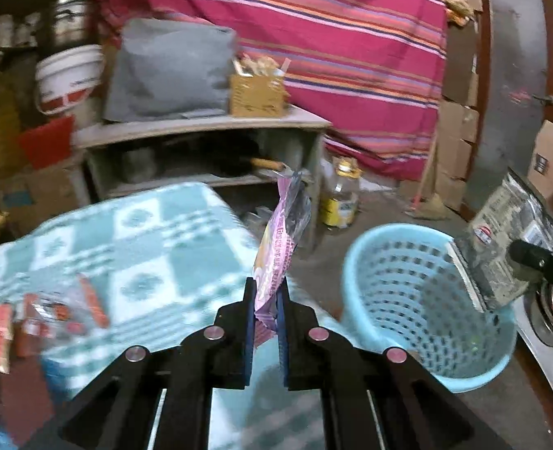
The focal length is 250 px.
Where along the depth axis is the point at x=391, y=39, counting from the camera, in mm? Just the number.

910

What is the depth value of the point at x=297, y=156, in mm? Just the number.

824

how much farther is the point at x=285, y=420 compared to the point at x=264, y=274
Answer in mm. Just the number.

35

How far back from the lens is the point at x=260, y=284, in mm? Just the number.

113

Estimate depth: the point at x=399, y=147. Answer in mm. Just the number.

1296

